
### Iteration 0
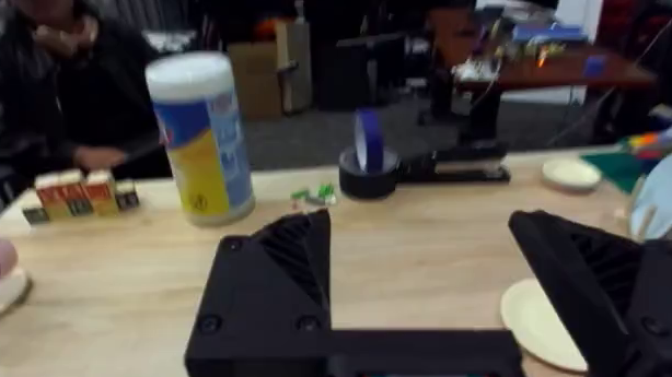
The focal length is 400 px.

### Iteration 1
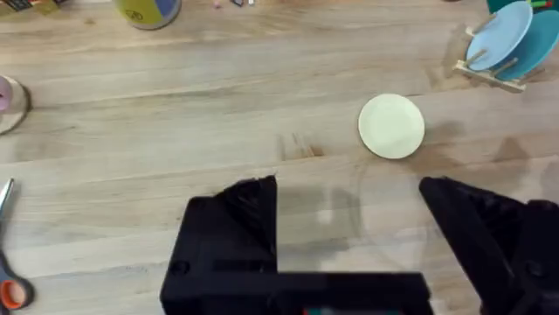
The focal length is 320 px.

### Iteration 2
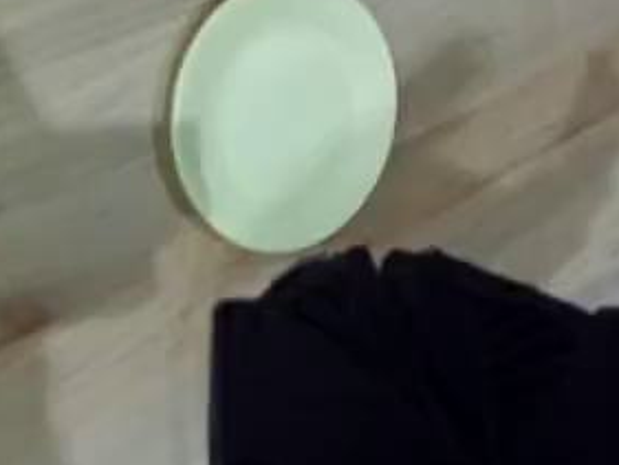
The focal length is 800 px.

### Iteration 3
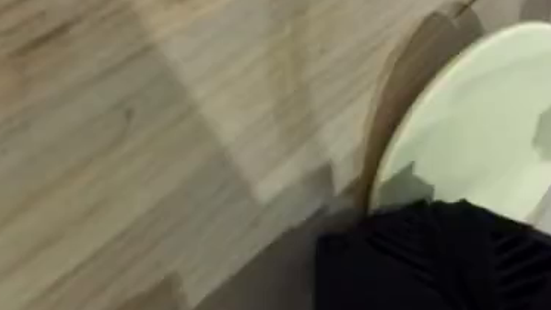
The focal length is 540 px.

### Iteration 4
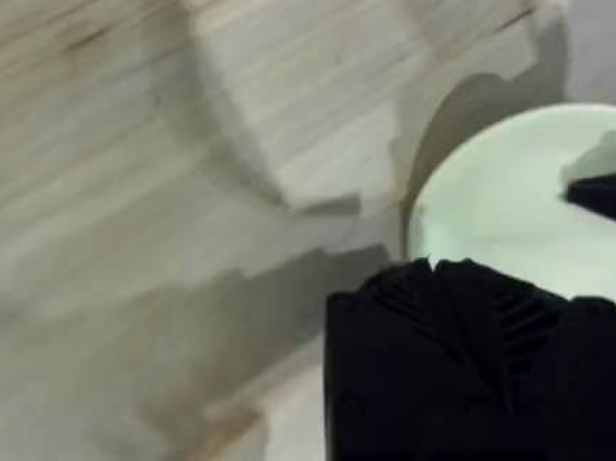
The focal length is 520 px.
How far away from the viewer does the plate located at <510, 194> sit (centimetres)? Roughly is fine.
approximately 21 centimeters
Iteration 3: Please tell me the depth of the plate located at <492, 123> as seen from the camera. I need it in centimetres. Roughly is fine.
approximately 20 centimeters
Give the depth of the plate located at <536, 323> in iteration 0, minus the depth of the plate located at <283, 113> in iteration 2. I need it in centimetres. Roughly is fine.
8 centimeters
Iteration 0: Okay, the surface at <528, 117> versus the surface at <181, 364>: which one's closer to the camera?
the surface at <181, 364>
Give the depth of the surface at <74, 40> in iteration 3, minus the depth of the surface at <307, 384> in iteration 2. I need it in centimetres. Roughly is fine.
-6 centimeters
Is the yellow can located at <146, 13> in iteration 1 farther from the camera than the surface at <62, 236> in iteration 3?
yes
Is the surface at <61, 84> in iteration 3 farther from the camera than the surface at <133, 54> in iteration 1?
no
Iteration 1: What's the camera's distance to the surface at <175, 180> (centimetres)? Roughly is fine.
approximately 53 centimeters
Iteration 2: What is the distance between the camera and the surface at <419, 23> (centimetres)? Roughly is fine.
approximately 38 centimeters
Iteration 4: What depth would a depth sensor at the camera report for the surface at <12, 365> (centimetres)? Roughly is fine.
approximately 14 centimeters
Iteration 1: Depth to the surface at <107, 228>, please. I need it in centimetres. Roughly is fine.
approximately 51 centimeters
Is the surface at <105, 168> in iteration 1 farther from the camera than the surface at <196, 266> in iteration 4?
yes
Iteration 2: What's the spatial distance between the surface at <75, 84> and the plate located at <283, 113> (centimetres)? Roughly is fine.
approximately 9 centimeters
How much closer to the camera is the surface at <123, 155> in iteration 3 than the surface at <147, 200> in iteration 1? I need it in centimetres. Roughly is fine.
41 centimeters
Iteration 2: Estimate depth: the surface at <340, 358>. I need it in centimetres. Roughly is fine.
approximately 16 centimeters
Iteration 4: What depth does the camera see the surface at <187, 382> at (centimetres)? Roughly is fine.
approximately 17 centimeters
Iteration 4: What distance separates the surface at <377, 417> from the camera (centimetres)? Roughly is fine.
approximately 12 centimeters
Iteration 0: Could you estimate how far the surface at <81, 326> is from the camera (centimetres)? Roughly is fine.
approximately 44 centimeters
